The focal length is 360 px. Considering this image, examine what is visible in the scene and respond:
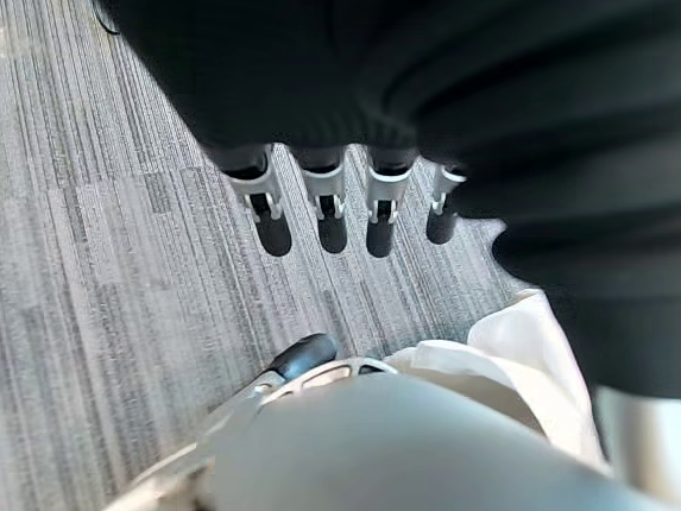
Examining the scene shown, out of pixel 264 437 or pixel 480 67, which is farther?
pixel 264 437

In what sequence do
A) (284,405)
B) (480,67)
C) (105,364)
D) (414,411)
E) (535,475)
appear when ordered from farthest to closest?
(105,364), (284,405), (414,411), (535,475), (480,67)

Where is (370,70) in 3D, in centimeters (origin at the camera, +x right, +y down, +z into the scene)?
(0.5, -3.1, 6.2)

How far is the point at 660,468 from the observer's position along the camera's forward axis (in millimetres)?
64

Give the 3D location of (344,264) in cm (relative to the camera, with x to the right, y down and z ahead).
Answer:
(0.7, 1.6, 60.6)

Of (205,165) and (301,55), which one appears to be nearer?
(301,55)

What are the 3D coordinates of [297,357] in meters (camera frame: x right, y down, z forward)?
(-0.061, 0.147, 0.515)

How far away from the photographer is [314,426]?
132 mm

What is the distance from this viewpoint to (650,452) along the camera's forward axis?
6.3cm

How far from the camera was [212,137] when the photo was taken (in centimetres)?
8.9

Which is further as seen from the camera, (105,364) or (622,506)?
(105,364)

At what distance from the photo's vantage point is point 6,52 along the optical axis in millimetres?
591

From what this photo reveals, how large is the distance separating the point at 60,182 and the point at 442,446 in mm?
649

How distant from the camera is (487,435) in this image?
9.4 cm

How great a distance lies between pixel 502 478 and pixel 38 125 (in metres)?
0.731

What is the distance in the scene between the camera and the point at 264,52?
0.217ft

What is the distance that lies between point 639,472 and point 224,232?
57.3cm

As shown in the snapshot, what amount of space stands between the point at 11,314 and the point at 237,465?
52.5cm

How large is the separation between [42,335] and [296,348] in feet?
1.095

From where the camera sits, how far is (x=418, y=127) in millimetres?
66

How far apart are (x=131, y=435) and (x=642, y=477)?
571 millimetres

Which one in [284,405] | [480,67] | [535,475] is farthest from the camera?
[284,405]

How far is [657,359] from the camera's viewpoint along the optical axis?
0.057 m
